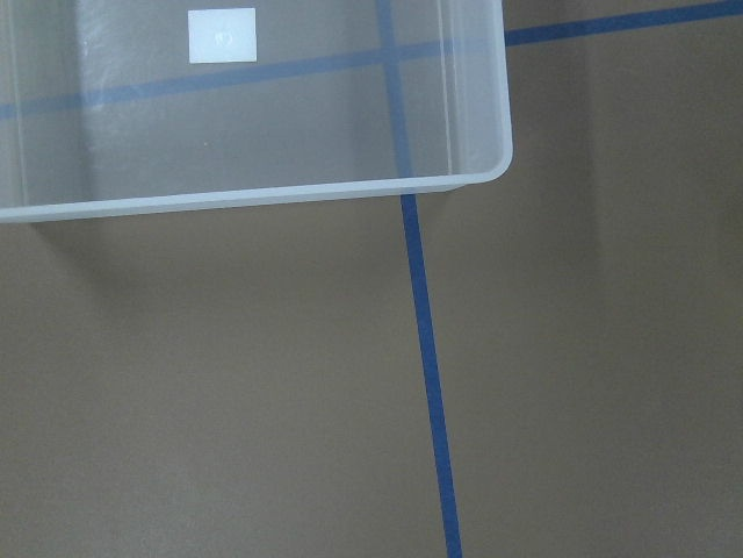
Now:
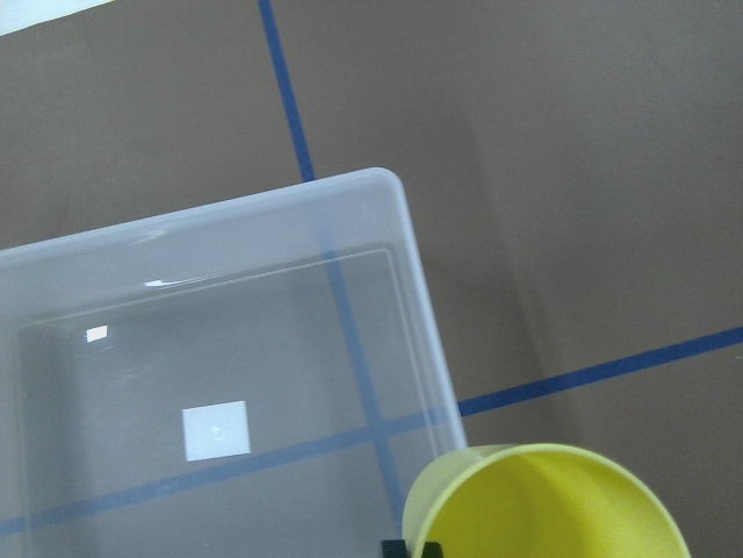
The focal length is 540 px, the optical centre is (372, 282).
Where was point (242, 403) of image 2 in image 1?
[252, 10]
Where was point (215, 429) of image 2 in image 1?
[221, 34]
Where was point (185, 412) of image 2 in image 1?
[191, 14]
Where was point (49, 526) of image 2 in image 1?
[42, 113]
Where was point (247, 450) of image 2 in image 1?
[254, 58]
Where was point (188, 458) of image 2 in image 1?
[191, 60]
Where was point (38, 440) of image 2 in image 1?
[28, 26]
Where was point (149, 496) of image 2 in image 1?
[148, 94]
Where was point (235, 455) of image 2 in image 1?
[240, 61]
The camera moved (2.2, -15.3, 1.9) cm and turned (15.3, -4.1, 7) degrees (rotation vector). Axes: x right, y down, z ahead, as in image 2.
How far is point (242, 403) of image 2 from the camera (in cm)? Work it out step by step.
Same point in image 1: (252, 10)
Lens distortion: small
Corrected for the turn = (252, 10) rotated by (-15.3, 4.1, -7) degrees = (280, 187)
Disparity in y = 187 − 403 = -216 px
Pixels from centre = 187 − 282 = -95 px
Depth = (focal length × move down − pixels from centre × move ahead) / disparity = (540 × (-15.3) − (-95) × 1.9) / (-216) = (-8262 − (-180.5)) / (-216) = -8081.5 / (-216) = 37.4 cm
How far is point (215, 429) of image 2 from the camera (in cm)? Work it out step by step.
Same point in image 1: (221, 34)
Lens distortion: small
Corrected for the turn = (221, 34) rotated by (-15.3, 4.1, -7) degrees = (254, 211)
Disparity in y = 211 − 429 = -218 px
Pixels from centre = 211 − 282 = -71 px
Depth = (focal length × move down − pixels from centre × move ahead) / disparity = (540 × (-15.3) − (-71) × 1.9) / (-218) = (-8262 − (-134.9)) / (-218) = -8127.1 / (-218) = 37.3 cm
